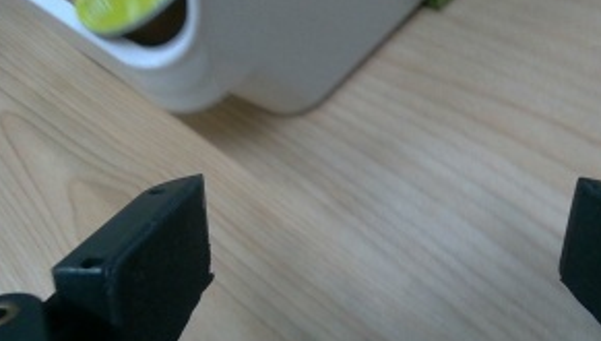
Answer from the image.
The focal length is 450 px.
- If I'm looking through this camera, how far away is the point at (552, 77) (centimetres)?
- About 16.8 centimetres.
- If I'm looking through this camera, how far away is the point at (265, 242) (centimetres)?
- About 14.6 centimetres.
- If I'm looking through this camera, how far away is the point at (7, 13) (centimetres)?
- About 25.4 centimetres.
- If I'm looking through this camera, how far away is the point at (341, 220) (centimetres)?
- About 14.6 centimetres.
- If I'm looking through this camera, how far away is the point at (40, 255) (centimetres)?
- About 15.7 centimetres.
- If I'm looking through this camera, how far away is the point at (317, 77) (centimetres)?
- About 16.5 centimetres.
